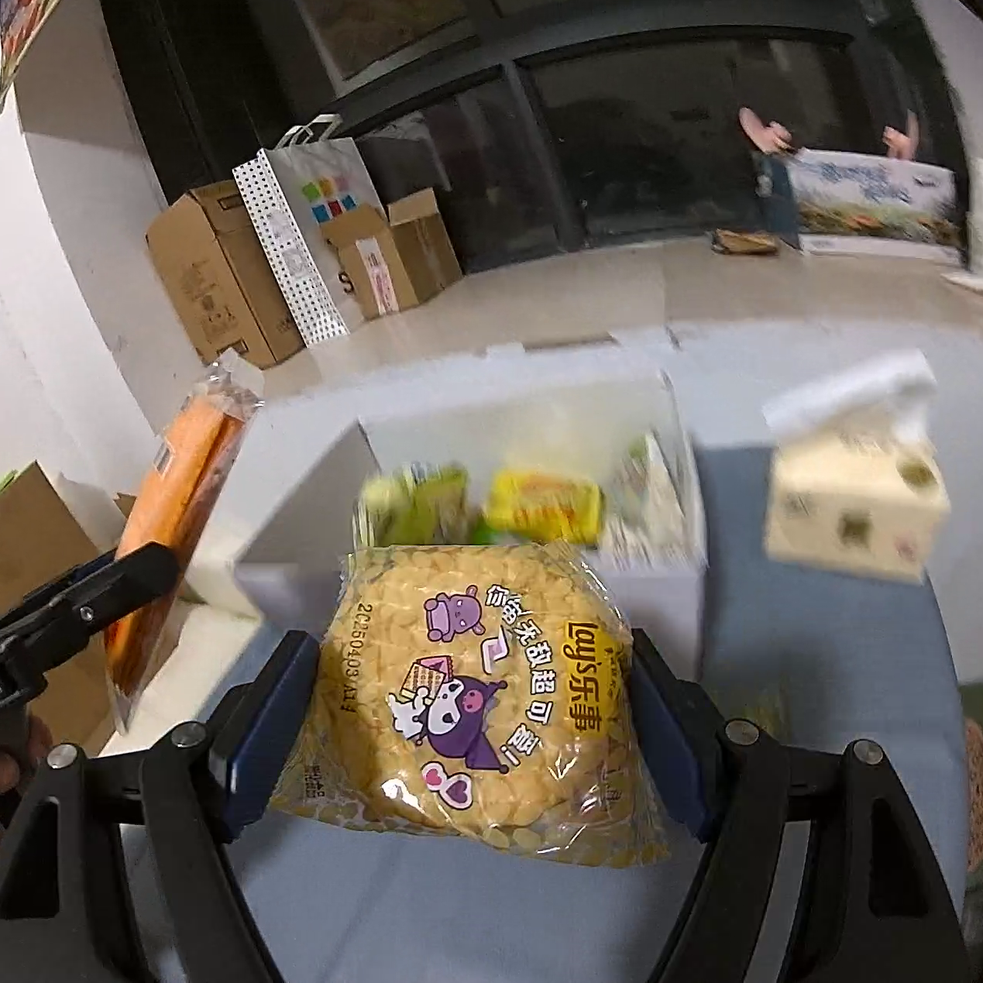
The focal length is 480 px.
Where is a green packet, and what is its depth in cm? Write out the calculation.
Location: (415, 505)
Edge pixels: (355, 508), (466, 502)
Size in pixels = √((466 − 355)² + (508 − 502)²) = 111 px
Actual size ≈ 7.5 cm
Depth = focal length × actual size ÷ size in pixels = 480 × 7.5 ÷ 111 = 32.4 cm
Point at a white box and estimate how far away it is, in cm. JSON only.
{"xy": [553, 428], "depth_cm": 38.3}
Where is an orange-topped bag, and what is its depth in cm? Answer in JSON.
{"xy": [187, 474], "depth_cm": 15.0}
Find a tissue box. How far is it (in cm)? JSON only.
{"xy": [863, 505], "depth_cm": 21.8}
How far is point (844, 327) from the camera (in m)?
0.284
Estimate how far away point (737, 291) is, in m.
0.393
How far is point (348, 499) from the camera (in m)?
0.425
